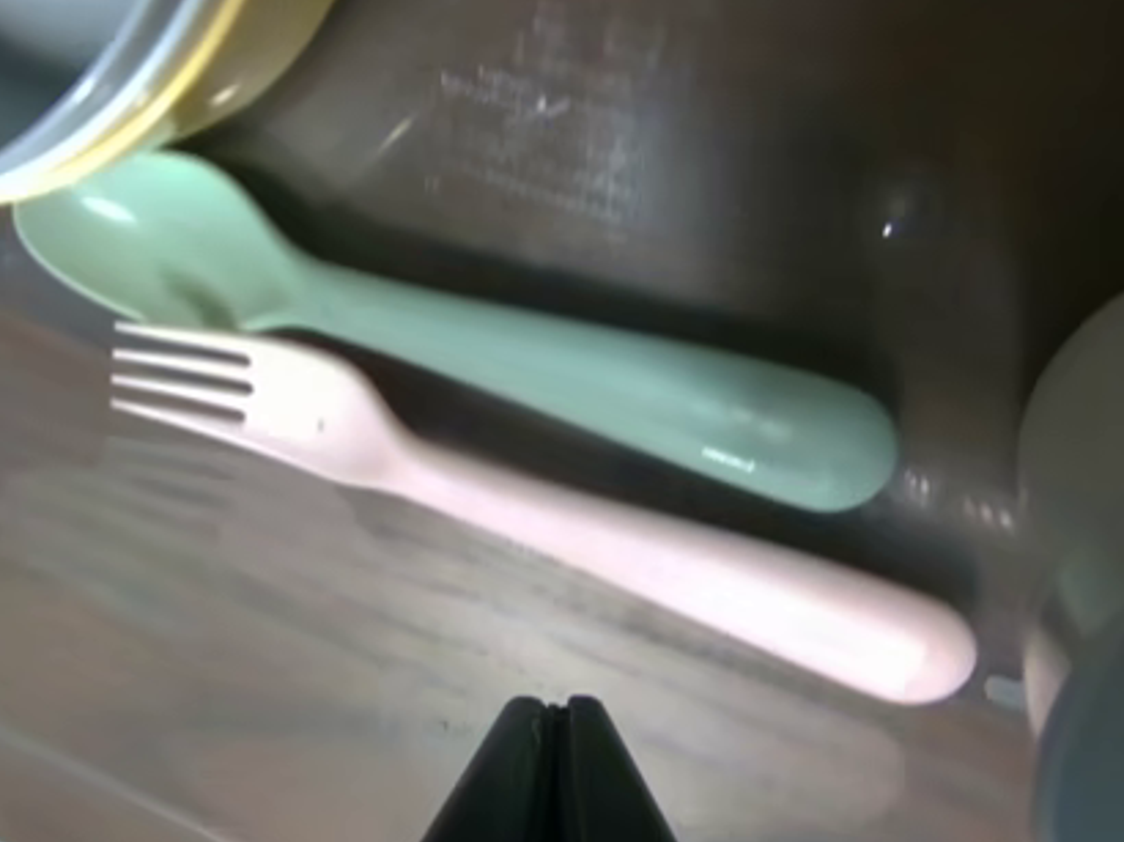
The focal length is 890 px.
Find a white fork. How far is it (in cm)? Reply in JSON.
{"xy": [862, 629], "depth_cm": 15.3}
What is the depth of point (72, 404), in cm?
19.1
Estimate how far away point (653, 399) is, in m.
0.151
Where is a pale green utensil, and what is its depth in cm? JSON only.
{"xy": [154, 237], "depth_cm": 16.7}
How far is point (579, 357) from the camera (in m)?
0.154
